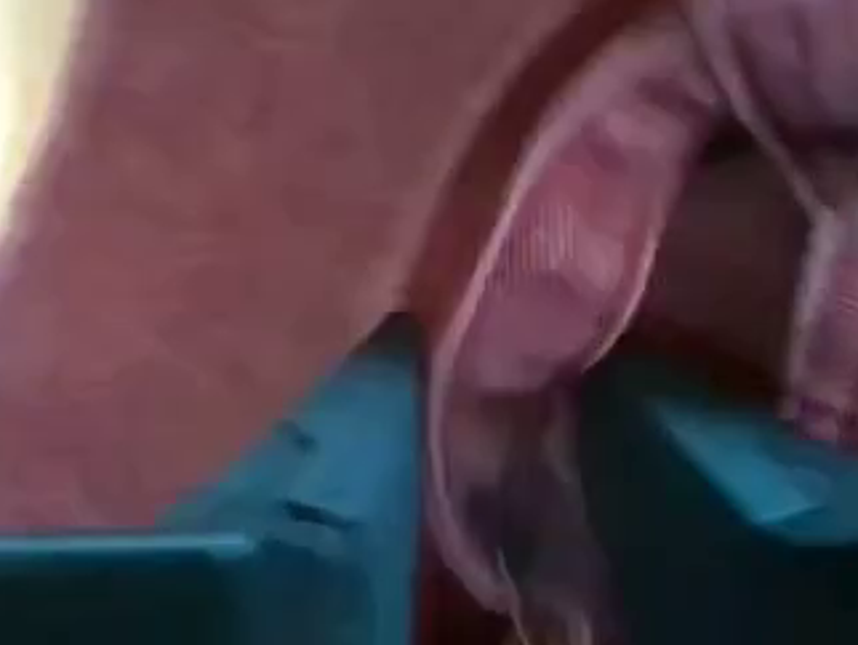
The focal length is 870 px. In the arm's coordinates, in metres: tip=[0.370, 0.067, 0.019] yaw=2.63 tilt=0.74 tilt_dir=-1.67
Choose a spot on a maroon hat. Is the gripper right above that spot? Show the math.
Maroon hat: at (542, 342)
Going straight down, the gripper lands at: (510, 346)
Gap right in the image: about 0.007 m
Gap up in the image: about -0.001 m
Image right, in the arm's axes = (cos(yaw), sin(yaw)) = (cos(2.63), sin(2.63)) = (-0.872, 0.490)
Image up, in the arm's axes = (-sin(yaw), cos(yaw)) = (-0.490, -0.872)
Move = gap right * image right + gap up * image up = 0.007 * (-0.872, 0.490) + (-0.001) * (-0.490, -0.872) = (-0.006, 0.004) m
Goal = tip + move = (0.370, 0.067) + (-0.006, 0.004) = (0.364, 0.071) m
Distance to move = sqrt((-0.006)^2 + 0.004^2) = 0.007 m
Lined up (within 0.02 m)? 0.007 < 0.02, so yes
